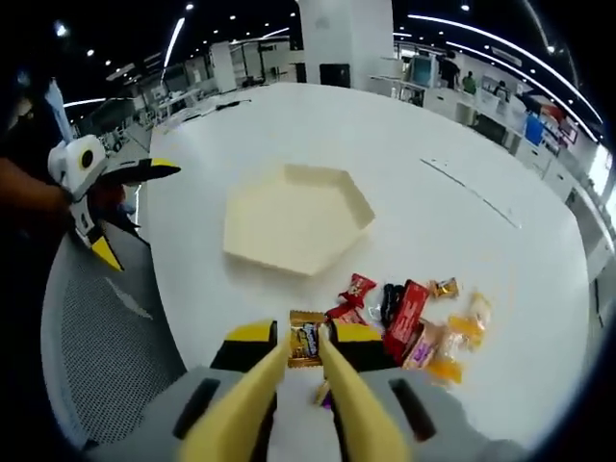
How far back is pixel (x=240, y=306) relative to the small gold-wrapped candy at (x=305, y=339), as seen by the camera? Tell me briefly.

Pixel (x=240, y=306) is farther by 107 millimeters.

What is the distance between the camera and the cream hexagonal container at (x=297, y=216)? Tell me briefly.

302 millimeters, roughly.

How far is the small gold-wrapped candy at (x=305, y=339) from the cream hexagonal container at (x=297, y=216)? Tell me briefly.

roughly 210 millimeters

I want to know how far pixel (x=429, y=342) is from the camera. Tell me briefly.

Somewhere near 155 millimeters.

